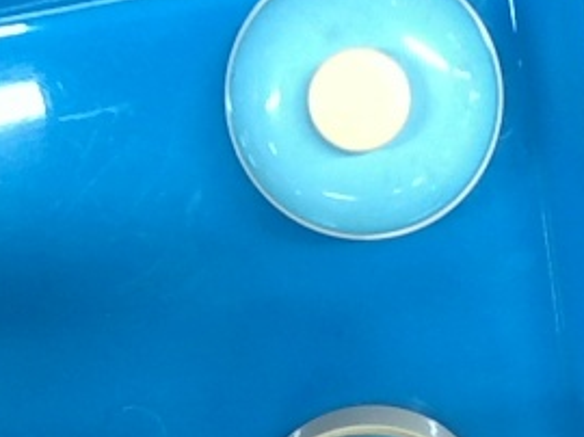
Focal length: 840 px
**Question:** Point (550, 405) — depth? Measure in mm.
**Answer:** Estimated at 208 mm.

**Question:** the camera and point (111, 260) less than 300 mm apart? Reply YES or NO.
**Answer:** YES

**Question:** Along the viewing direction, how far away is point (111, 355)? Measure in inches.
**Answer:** Point (111, 355) sits about 8.7 in away.

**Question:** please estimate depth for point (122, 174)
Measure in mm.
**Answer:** Approximately 216 mm.

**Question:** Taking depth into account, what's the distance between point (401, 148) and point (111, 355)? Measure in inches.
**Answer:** Estimated: 4.0 in.

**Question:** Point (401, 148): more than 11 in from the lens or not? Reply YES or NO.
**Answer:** NO

